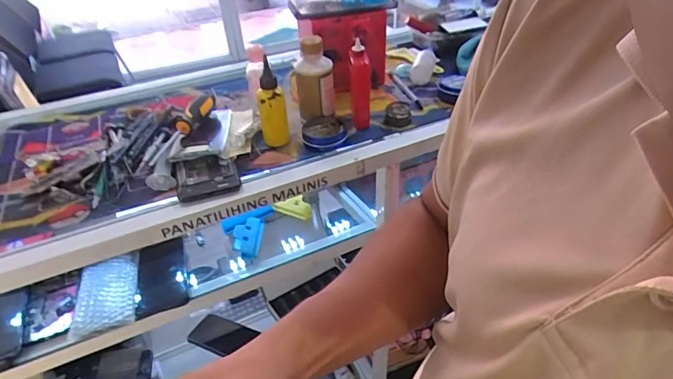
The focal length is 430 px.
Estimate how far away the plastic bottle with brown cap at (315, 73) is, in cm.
62.5
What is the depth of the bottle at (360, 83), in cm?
61.4
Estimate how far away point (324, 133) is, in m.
0.593
